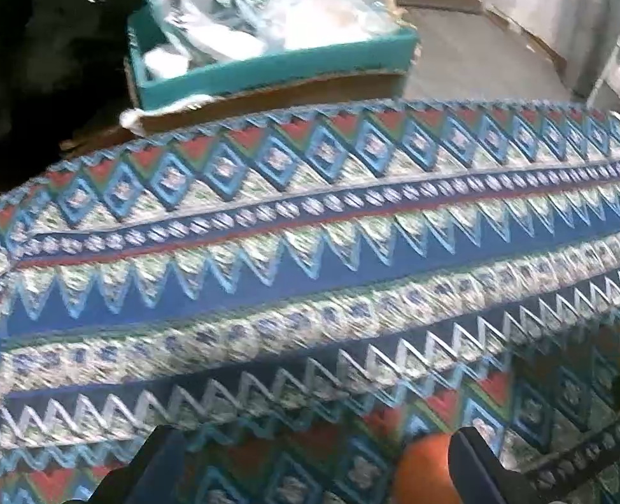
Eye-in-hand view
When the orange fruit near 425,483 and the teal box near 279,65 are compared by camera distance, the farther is the teal box.
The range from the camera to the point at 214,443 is 17 cm.
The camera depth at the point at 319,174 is 27 cm.
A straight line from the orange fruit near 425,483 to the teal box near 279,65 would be 42 cm long.
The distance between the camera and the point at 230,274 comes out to 23 cm.
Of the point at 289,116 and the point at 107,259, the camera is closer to the point at 107,259.
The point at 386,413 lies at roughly 19 cm from the camera.
